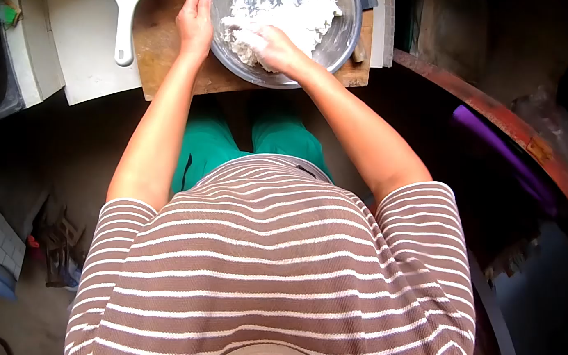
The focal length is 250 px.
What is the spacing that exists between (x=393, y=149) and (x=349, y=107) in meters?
0.082

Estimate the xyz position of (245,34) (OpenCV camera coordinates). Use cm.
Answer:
(-5.1, -21.7, 33.6)

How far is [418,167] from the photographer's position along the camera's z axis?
31.1 cm

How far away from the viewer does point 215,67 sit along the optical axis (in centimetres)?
47.4

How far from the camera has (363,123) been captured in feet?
1.058

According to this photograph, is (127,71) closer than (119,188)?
No

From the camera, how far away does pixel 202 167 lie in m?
0.575

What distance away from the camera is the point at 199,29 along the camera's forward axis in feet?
1.050

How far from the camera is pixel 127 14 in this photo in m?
0.285

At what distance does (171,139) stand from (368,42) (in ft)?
1.502

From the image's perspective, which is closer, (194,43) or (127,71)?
(194,43)

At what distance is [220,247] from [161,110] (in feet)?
0.715

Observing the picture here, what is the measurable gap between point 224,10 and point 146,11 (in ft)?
0.505

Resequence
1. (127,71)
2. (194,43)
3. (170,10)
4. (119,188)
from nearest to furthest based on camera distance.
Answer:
(119,188) → (194,43) → (170,10) → (127,71)

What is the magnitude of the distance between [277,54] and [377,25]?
34.5cm

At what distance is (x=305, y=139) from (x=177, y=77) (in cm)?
37.1

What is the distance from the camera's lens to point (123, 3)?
0.272m

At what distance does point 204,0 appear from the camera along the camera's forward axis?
32.1 centimetres

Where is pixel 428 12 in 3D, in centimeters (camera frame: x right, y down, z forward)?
(47.1, -49.4, 56.2)

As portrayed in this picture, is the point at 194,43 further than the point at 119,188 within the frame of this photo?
Yes

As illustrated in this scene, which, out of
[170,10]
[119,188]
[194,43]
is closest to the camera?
[119,188]

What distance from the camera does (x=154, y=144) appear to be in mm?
305

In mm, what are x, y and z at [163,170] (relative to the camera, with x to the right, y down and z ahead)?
(-165, -9, 320)
